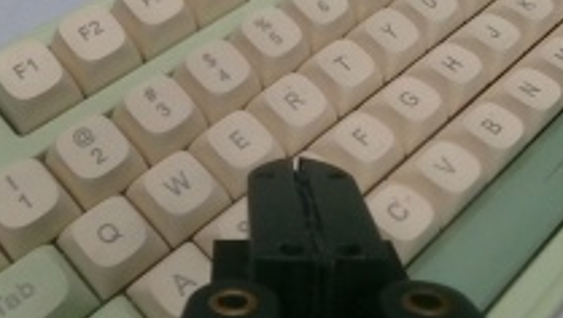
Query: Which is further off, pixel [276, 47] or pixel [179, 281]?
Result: Pixel [276, 47].
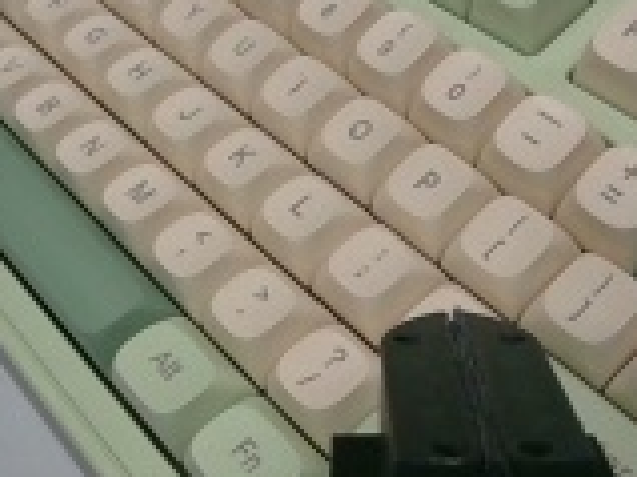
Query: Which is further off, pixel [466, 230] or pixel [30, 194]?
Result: Pixel [30, 194].
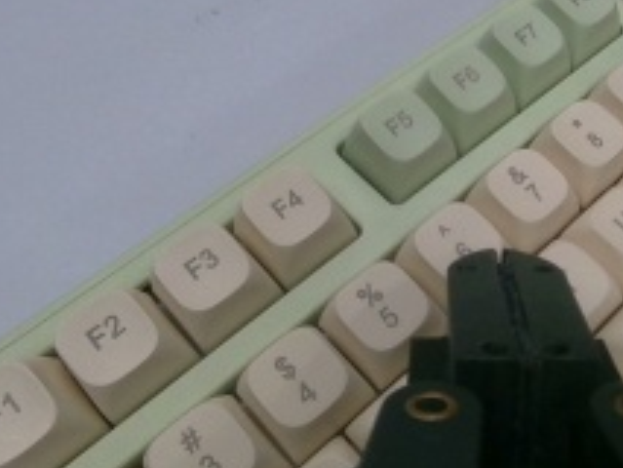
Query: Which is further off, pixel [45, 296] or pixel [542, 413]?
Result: Pixel [45, 296].
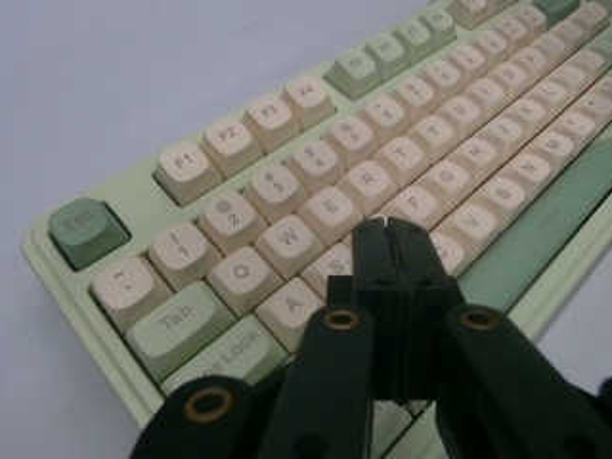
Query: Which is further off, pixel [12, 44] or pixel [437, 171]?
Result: Pixel [12, 44].
